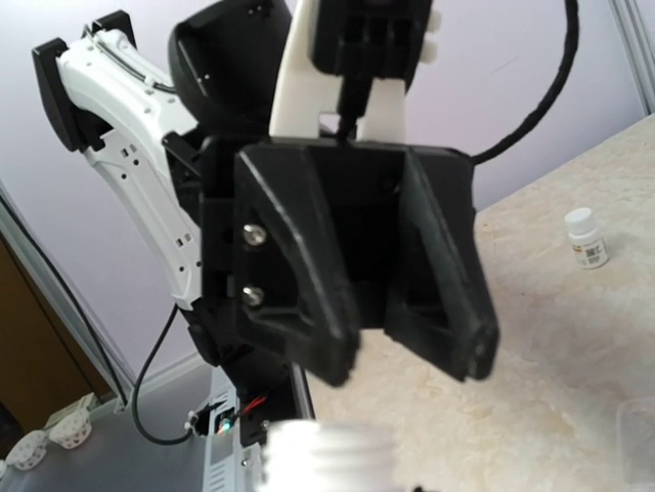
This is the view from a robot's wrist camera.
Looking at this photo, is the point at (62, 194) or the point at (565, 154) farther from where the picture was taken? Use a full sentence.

Between the point at (62, 194) and the point at (565, 154), the object deeper in the scene is the point at (565, 154).

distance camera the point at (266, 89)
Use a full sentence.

The point at (266, 89) sits 9.1 inches from the camera.

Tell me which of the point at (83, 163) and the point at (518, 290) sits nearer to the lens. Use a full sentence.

For the point at (83, 163) versus the point at (518, 290), closer to the camera is the point at (518, 290).

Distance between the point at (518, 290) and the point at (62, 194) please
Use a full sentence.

The distance from the point at (518, 290) to the point at (62, 194) is 24.9 inches.

